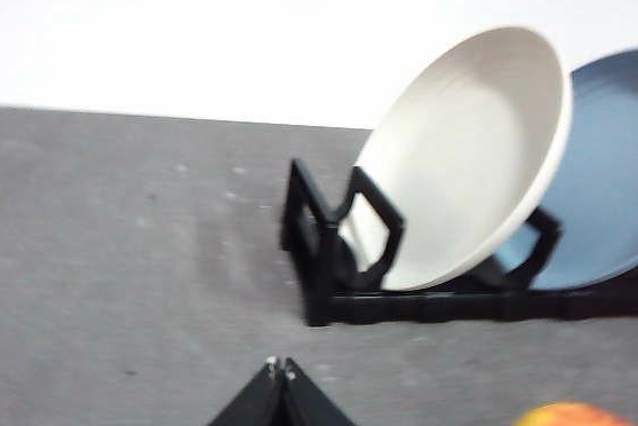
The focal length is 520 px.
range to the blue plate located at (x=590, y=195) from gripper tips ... 375 millimetres
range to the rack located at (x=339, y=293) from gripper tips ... 236 millimetres
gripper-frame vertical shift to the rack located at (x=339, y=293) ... down by 71 millimetres
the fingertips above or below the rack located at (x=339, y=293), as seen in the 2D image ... below
